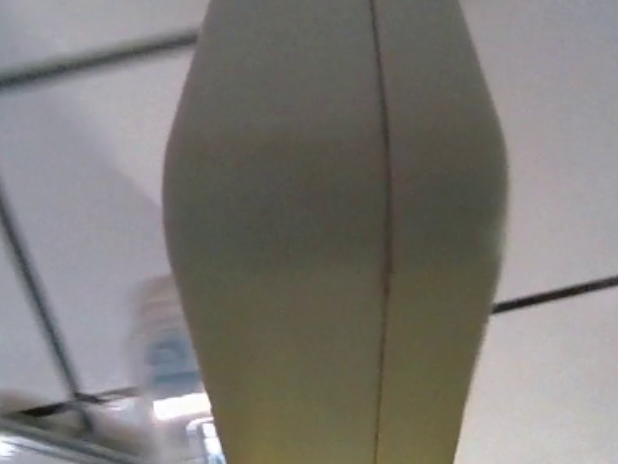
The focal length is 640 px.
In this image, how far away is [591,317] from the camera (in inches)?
8.32

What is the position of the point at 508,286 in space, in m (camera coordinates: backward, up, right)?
(-0.206, -0.018, 0.065)

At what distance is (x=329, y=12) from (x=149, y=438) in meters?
0.180

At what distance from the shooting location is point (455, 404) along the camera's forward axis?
62 millimetres

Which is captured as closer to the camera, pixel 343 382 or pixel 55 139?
pixel 343 382

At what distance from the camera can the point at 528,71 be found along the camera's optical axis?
187 millimetres

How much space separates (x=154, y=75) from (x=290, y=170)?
14.3cm

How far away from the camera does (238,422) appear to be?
64 millimetres

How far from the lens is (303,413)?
2.47 inches

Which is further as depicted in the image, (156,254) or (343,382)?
(156,254)

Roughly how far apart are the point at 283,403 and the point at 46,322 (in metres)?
0.159

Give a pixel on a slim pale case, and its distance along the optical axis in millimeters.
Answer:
(342, 207), 49 millimeters

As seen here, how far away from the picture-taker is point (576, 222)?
0.201 m

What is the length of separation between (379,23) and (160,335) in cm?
15.8

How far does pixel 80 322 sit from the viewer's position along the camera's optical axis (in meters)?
0.200

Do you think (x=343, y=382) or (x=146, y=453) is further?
(x=146, y=453)

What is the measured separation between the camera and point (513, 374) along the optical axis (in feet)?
0.706

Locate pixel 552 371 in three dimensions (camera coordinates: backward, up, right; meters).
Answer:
(-0.216, -0.048, 0.084)
